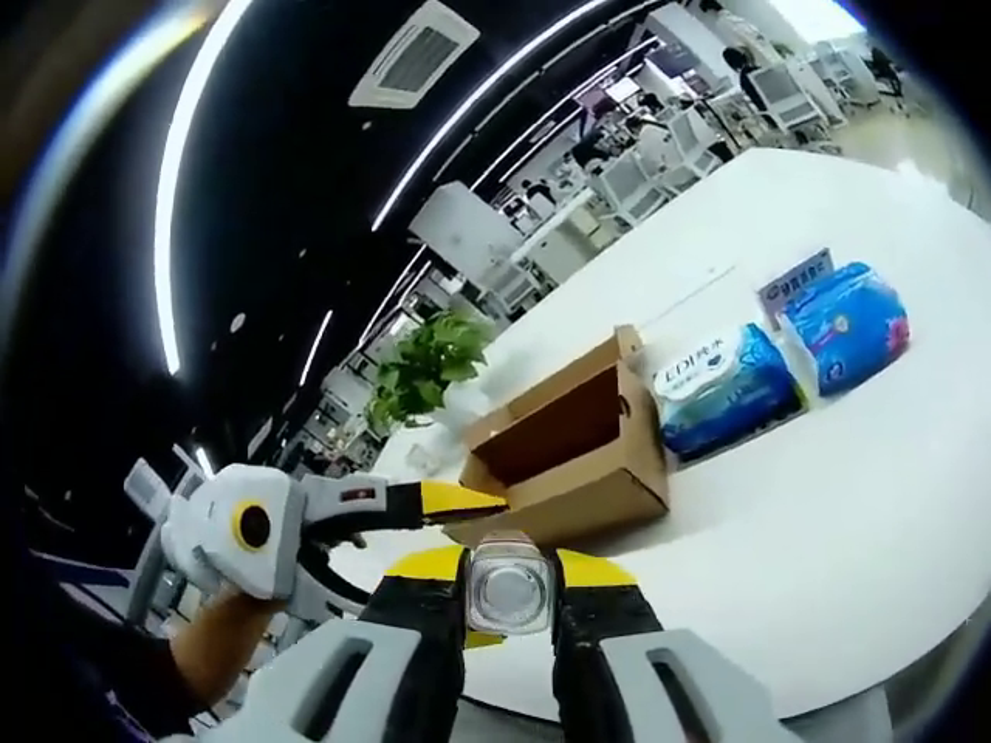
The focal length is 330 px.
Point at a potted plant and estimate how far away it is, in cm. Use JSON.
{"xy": [415, 372], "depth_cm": 76.0}
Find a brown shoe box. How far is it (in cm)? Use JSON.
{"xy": [564, 448], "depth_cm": 45.9}
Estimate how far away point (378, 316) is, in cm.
521.4
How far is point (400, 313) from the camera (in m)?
5.35
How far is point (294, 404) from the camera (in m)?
5.10
